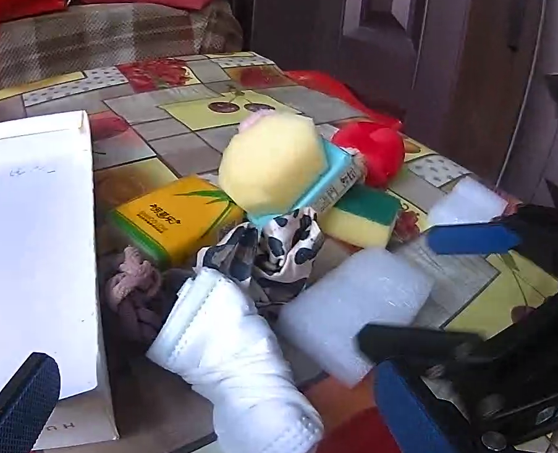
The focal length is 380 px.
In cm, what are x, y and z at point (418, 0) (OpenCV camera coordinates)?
(30.3, -46.5, 65.0)

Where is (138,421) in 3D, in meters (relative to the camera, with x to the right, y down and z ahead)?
(-0.056, 0.080, 0.134)

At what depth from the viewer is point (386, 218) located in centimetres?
24.9

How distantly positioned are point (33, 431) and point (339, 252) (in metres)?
0.212

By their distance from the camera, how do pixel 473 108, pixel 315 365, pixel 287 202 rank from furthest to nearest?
pixel 473 108 > pixel 287 202 > pixel 315 365

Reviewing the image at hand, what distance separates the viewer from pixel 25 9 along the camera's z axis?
0.519 metres

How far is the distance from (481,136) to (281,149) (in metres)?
0.464

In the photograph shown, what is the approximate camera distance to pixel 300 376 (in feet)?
0.553

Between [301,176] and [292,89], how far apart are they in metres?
0.411

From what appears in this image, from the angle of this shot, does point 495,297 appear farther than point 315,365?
Yes

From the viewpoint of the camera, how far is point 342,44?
0.844 metres

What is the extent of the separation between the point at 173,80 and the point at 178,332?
0.486 metres

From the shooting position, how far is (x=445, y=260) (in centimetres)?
26.9

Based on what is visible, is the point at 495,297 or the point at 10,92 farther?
the point at 10,92

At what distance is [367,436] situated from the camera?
14.5cm

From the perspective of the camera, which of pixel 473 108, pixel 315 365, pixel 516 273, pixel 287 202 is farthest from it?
pixel 473 108

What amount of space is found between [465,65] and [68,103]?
1.907 ft

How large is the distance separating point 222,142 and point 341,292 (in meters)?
0.237

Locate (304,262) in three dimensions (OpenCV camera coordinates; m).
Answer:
(0.012, 0.016, 0.172)

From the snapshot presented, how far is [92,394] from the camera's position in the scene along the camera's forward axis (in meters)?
0.105

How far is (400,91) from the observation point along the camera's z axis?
2.504 feet

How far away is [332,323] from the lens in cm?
17.6

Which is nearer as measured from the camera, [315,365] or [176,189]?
[315,365]
